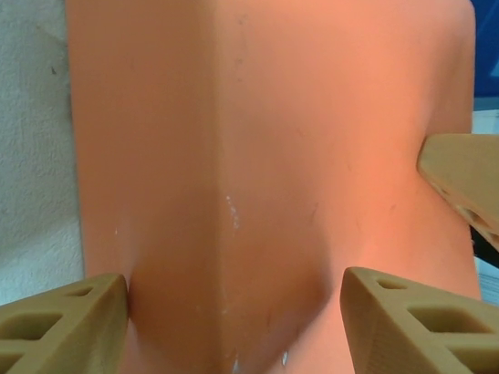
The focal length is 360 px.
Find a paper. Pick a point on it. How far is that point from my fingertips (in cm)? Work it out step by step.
Where the fingertips would meet: at (231, 285), depth ≈ 9.4 cm
Paper: at (260, 121), depth ≈ 7.8 cm
Forward = object depth − fingertip depth = 7.8 − 9.4 = -1.6 cm
Right of the fingertips ≈ 0.6 cm
Down from the fingertips ≈ -4.2 cm
Distance = √(forward² + right² + down²) = √((-1.6)² + 0.6² + (-4.2)²) = 4.5 cm
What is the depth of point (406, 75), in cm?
12.3
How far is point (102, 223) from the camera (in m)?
0.10
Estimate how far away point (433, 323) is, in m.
0.07
